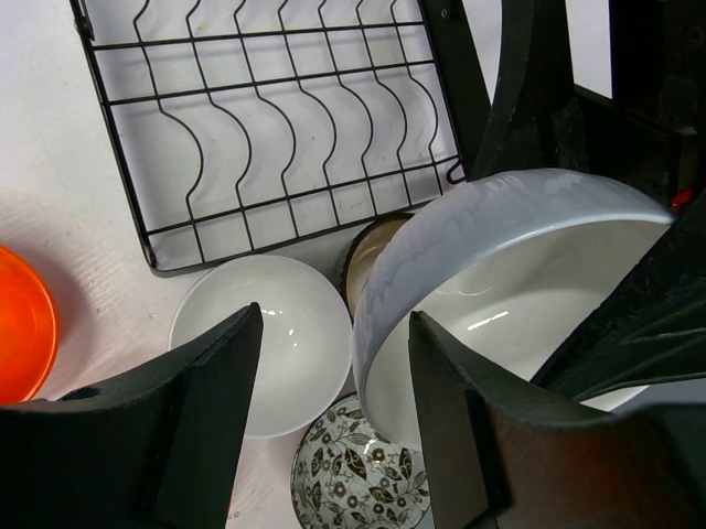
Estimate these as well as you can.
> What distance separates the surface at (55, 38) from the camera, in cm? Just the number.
29.4
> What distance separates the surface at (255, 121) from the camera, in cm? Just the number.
33.1
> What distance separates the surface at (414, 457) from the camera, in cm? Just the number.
34.7
